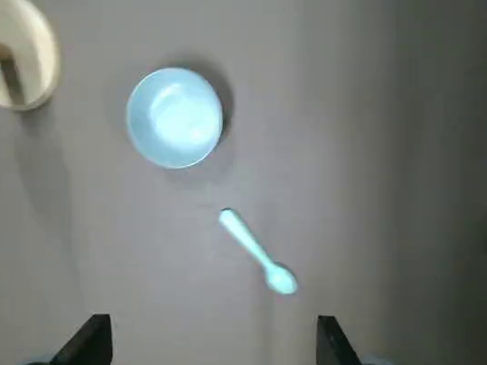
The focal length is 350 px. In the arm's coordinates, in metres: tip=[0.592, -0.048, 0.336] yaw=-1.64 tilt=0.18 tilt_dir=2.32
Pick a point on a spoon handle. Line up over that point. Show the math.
Spoon handle: pixel (229, 219)
Where the gripper would land: (264, 180)
Offset right in the picture ≈ -0.048 m
Offset up in the picture ≈ -0.058 m
Picture right, in the arm's axes = (cos(yaw), sin(yaw)) = (cos(-1.64), sin(-1.64)) = (-0.069, -0.998)
Picture up, in the arm's axes = (-sin(yaw), cos(yaw)) = (0.998, -0.069)
Move = offset right * picture right + offset up * picture up = -0.048 * (-0.069, -0.998) + (-0.058) * (0.998, -0.069) = (-0.055, 0.052) m
Target = tip + move = (0.592, -0.048) + (-0.055, 0.052) = (0.537, 0.004) m
Length of the move = sqrt((-0.055)^2 + 0.052^2) = 0.076 m
Lined up already (within 0.02 m)? 0.076 >= 0.02, so no
